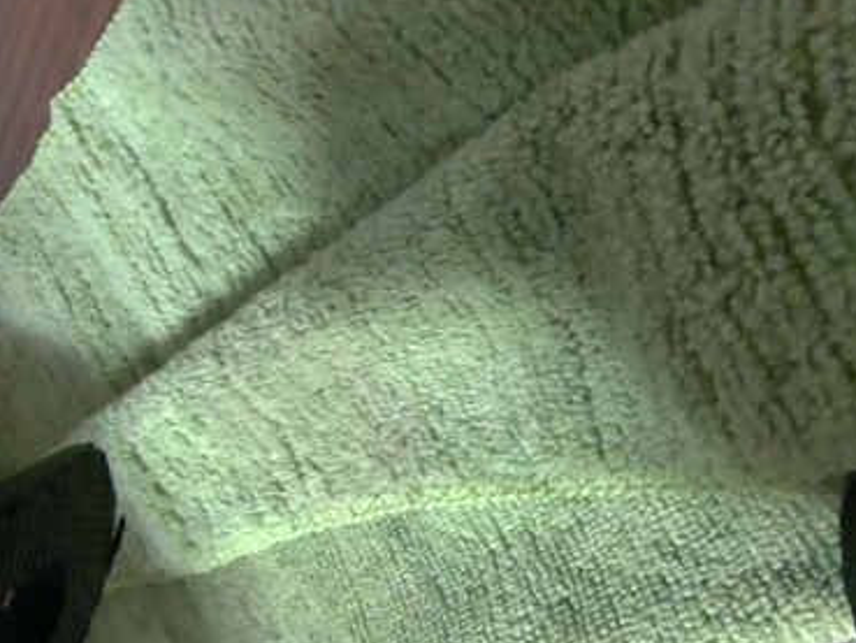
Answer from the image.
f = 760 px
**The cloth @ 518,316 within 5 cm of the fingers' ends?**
yes

